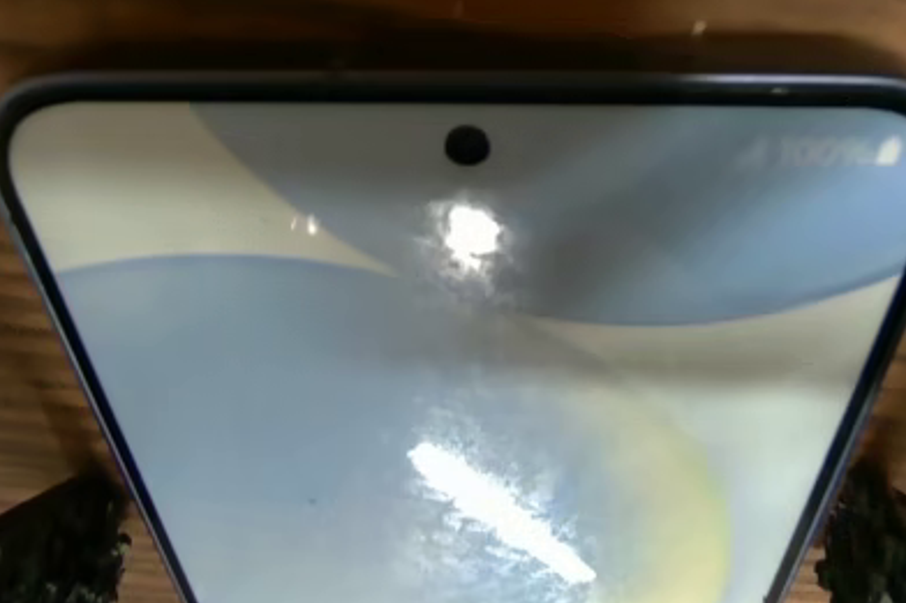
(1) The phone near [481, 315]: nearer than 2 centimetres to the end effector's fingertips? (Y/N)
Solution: N
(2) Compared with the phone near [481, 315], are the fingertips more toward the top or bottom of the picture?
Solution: bottom
